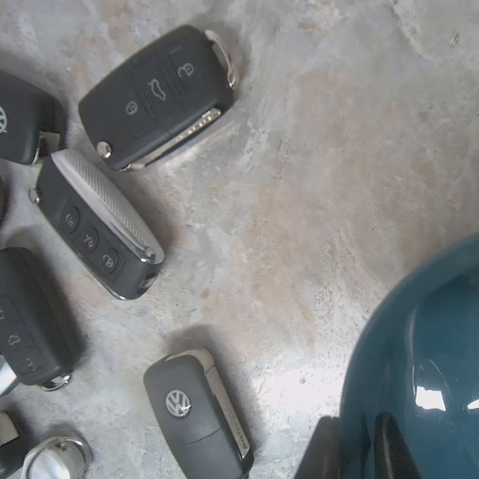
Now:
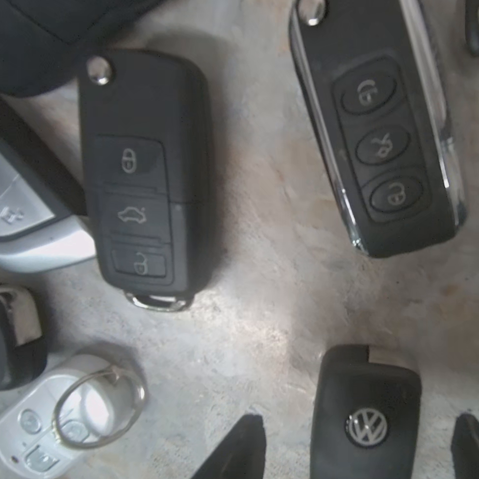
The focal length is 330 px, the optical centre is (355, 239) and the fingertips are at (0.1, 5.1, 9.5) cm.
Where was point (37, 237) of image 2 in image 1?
out of view
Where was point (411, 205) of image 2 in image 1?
[118, 263]
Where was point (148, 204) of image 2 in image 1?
[17, 330]
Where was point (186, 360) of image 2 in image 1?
[99, 415]
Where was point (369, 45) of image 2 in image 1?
[60, 198]
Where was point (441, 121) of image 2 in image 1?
[106, 214]
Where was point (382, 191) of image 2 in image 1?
[102, 263]
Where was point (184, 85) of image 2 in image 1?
[9, 261]
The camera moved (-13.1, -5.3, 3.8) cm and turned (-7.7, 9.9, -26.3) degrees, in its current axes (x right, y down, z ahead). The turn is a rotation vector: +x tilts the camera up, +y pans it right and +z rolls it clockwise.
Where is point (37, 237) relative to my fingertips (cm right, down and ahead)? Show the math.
Same point in image 1: out of view, so can't triangulate
Estimated depth ~ 10.2 cm
Right of the camera = (x - centre x) * depth / focal length = (37 - 355) * 10.2 / 330 = -9.8 cm
Down from the camera = (y - centre y) * depth / focal length = (237 - 239) * 10.2 / 330 = -0.1 cm
From the fingertips = (right, down, depth) - fingertips = (-9.8, -0.1, 10.2) - (0.1, 5.1, 9.5) = (-9.9, -5.2, 0.7) cm
Is that point where the fingertips would close? no
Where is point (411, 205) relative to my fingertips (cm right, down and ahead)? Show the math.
Same point in image 1: (118, 263)
Lens distortion: small
With the camera's turn undone = (118, 263) rotated by (7.7, -9.9, 26.3) degrees = (41, 78)
Shift in x = 41 - 411 = -370 px
Pixels from centre = 41 - 355 = -314 px
Depth = (focal length * move right - pixels from centre * move ahead) / shift = (330 * (-13.1) - (-314) * 3.8) / (-370) = (-4323 - (-1193.2)) / (-370) = -3129.8 / (-370) = 8.5 cm
Right of the camera = (x - centre x) * depth / focal length = (411 - 355) * 8.5 / 330 = 1.4 cm
Down from the camera = (y - centre y) * depth / focal length = (205 - 239) * 8.5 / 330 = -0.9 cm
From the fingertips = (right, down, depth) - fingertips = (1.4, -0.9, 8.5) - (0.1, 5.1, 9.5) = (1.3, -6.0, -1.0) cm
Is that point where the fingertips would close? no
